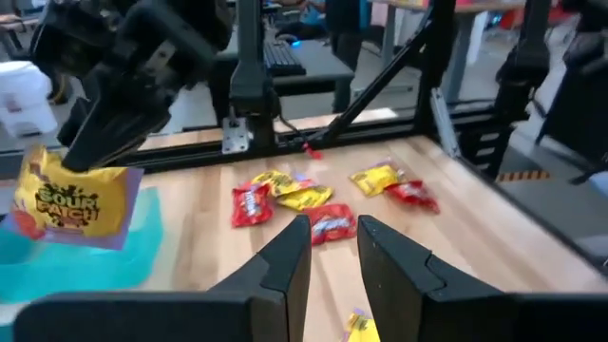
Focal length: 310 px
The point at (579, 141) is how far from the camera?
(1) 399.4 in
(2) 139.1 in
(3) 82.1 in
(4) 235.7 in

(3) 82.1 in

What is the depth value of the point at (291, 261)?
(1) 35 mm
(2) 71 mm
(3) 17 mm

(2) 71 mm

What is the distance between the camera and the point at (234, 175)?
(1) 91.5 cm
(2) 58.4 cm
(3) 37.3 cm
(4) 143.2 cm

(2) 58.4 cm

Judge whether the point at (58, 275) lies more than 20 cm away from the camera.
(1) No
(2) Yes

(2) Yes

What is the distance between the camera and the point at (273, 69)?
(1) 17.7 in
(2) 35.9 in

(2) 35.9 in

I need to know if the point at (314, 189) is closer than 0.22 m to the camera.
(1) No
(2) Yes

(1) No

